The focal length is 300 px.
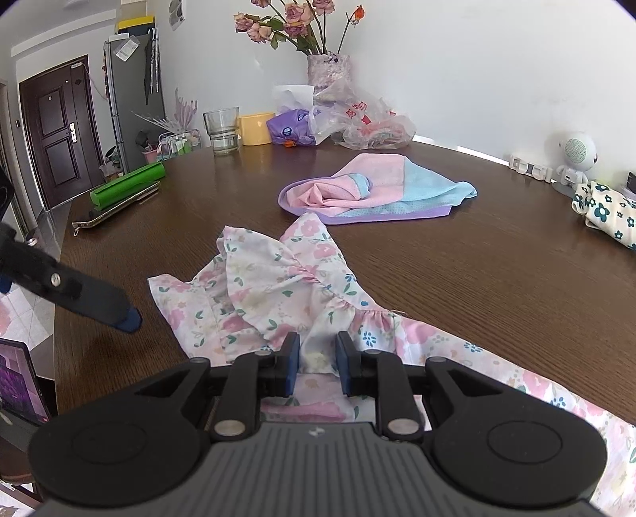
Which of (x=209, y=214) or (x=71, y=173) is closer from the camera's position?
(x=209, y=214)

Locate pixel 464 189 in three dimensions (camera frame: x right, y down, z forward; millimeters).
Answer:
(188, -104, 341)

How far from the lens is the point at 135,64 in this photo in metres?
1.97

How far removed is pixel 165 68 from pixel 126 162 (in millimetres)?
1024

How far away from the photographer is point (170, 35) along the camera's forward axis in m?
1.70

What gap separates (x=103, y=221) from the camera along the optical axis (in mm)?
373

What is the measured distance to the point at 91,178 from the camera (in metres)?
3.22

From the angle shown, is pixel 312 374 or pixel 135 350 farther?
pixel 135 350

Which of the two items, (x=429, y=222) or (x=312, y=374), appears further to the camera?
(x=429, y=222)

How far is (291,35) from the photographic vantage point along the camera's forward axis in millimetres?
629

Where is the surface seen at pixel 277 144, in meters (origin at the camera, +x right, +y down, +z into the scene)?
(-0.098, -0.298, 0.662)

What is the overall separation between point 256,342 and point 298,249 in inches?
2.78

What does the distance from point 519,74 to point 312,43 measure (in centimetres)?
54.7

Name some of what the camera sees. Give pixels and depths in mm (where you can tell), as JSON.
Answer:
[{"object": "brown table", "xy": [497, 263], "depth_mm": 237}, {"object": "plastic bag", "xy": [366, 123]}, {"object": "crumpled pink floral garment", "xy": [270, 286], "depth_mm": 169}]

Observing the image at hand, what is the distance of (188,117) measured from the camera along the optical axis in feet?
6.26

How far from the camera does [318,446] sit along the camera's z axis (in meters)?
0.05

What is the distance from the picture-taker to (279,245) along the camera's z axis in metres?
0.19

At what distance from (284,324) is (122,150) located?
3192mm
